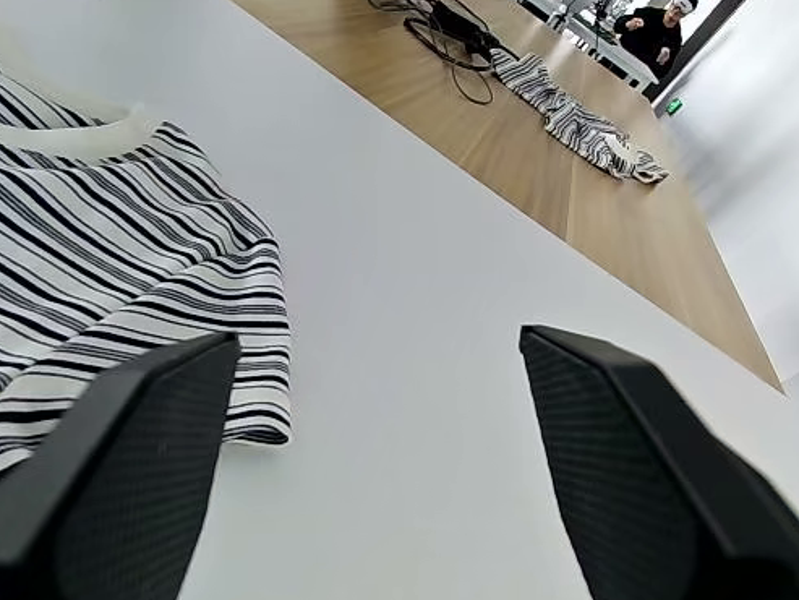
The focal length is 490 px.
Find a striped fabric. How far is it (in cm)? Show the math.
Location: (582, 130)
Opposite edges: (492, 51), (645, 182)
Size in pixels = √((645 − 492)² + (182 − 51)²) = 201 px
Actual size ≈ 33.4 cm
Distance = focal length × actual size / size in pixels = 490 × 33.4 / 201 = 81.4 cm
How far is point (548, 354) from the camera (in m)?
0.09
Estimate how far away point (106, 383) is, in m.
0.07
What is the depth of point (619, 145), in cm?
78.8
